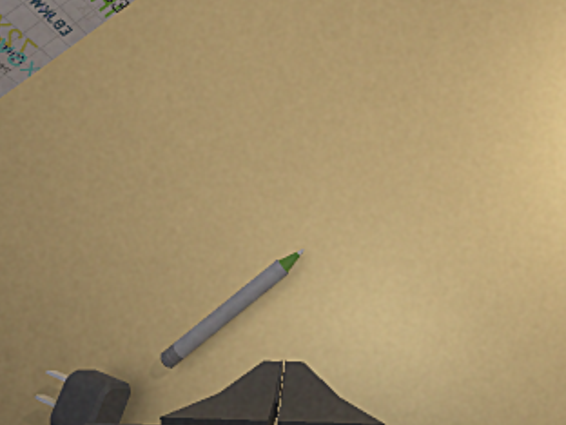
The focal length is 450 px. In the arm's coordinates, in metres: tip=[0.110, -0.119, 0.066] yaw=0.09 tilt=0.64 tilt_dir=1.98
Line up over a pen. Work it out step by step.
Pen: at (227, 311)
Where the gripper would land if lowered vertically: (315, 369)
Gap right in the picture ≈ -0.044 m
Gap up in the picture ≈ 0.027 m
Picture right, in the arm's axes = (cos(yaw), sin(yaw)) = (cos(0.09), sin(0.09)) = (0.996, 0.090)
Picture up, in the arm's axes = (-sin(yaw), cos(yaw)) = (-0.090, 0.996)
Move = gap right × picture right + gap up × picture up = -0.044 × (0.996, 0.090) + 0.027 × (-0.090, 0.996) = (-0.046, 0.023) m
New position = tip + move = (0.110, -0.119) + (-0.046, 0.023) = (0.064, -0.096) m
Length of the move = √((-0.046)² + 0.023²) = 0.051 m
Already lined up (within 0.02 m)? 0.051 ≥ 0.02, so no
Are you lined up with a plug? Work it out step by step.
Plug: at (86, 400)
Where the gripper would land if lowered vertically: (315, 369)
Gap right in the picture ≈ -0.105 m
Gap up in the picture ≈ -0.017 m
Picture right, in the arm's axes = (cos(yaw), sin(yaw)) = (cos(0.09), sin(0.09)) = (0.996, 0.090)
Picture up, in the arm's axes = (-sin(yaw), cos(yaw)) = (-0.090, 0.996)
Move = gap right × picture right + gap up × picture up = -0.105 × (0.996, 0.090) + (-0.017) × (-0.090, 0.996) = (-0.103, -0.026) m
New position = tip + move = (0.110, -0.119) + (-0.103, -0.026) = (0.007, -0.145) m
Length of the move = √((-0.103)² + (-0.026)²) = 0.106 m
Lined up (within 0.02 m)? 0.106 ≥ 0.02, so no
